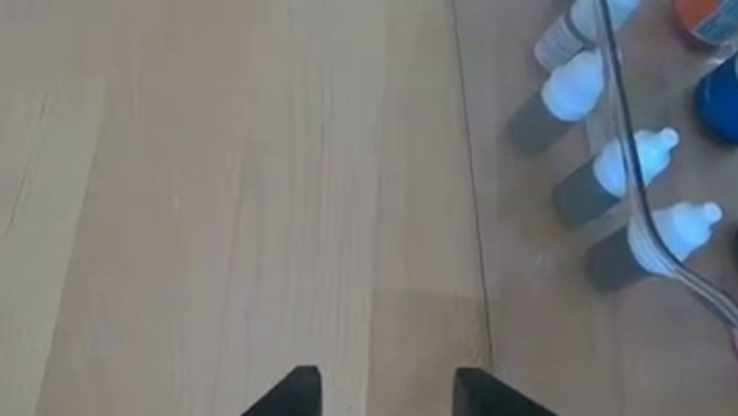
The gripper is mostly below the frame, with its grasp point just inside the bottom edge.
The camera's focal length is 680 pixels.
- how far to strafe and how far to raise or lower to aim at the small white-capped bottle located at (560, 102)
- 7.0 cm right, 3.8 cm up.
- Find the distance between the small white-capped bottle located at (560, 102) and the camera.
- Approx. 22.4 cm.
